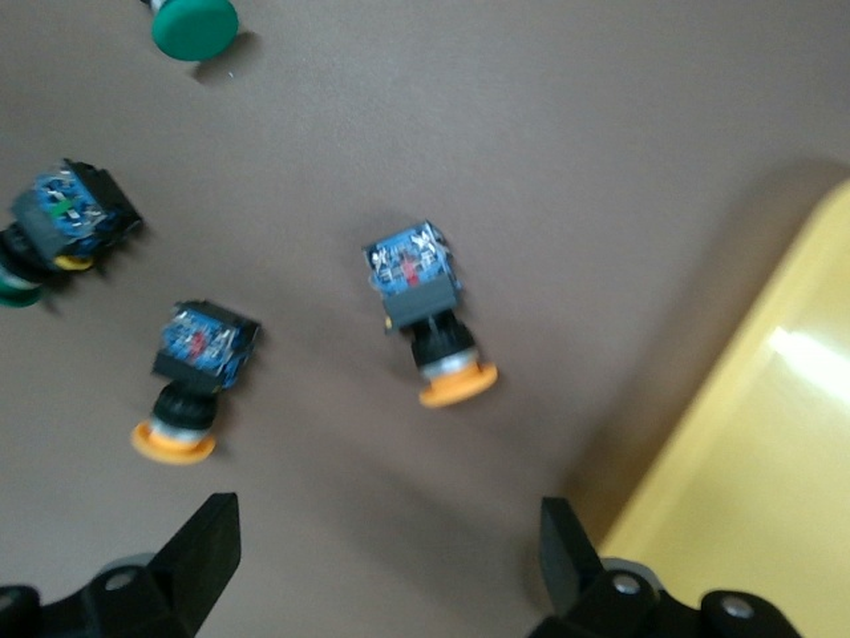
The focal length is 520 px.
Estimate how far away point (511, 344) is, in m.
0.259
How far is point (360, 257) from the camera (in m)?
0.260
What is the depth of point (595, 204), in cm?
24.5
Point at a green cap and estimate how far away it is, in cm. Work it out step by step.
Location: (193, 29)
Opposite edges: (153, 30), (237, 30)
Size in pixels = 237 − 153 = 84 px
Physical size ≈ 3.7 cm
Depth = focal length × physical size ÷ size in pixels = 520 × 3.7 ÷ 84 = 22.9 cm
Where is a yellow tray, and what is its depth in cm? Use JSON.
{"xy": [741, 504], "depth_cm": 25.5}
